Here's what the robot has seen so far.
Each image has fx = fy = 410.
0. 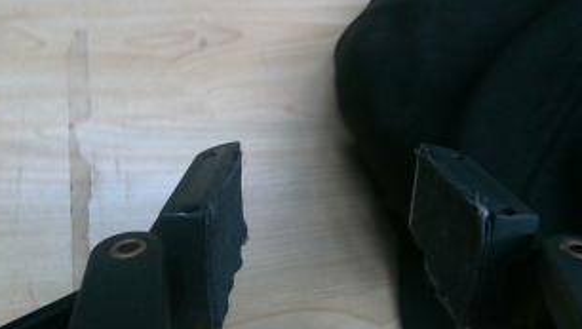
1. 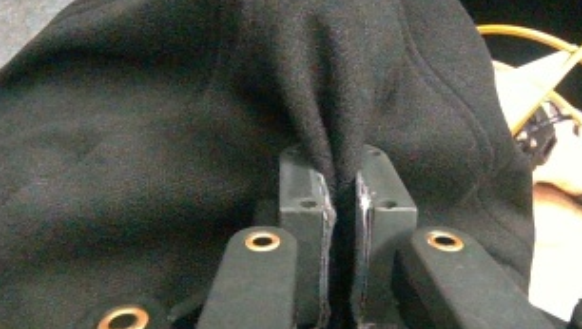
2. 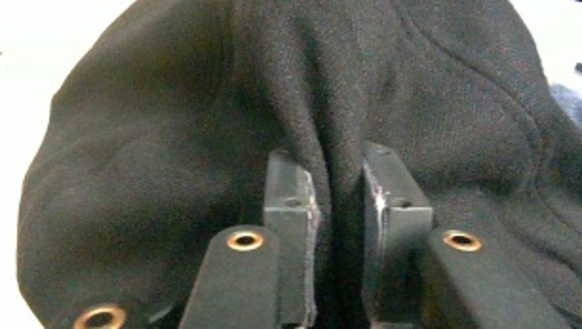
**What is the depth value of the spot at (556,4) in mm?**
1272

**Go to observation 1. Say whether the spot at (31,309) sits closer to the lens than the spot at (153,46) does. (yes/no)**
Yes

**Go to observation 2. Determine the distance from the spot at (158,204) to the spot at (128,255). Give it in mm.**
16

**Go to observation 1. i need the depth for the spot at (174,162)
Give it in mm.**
116

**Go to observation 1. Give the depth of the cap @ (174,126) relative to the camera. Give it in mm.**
126

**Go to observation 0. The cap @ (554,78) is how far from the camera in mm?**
122

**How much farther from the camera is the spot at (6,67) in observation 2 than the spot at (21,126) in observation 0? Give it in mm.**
227

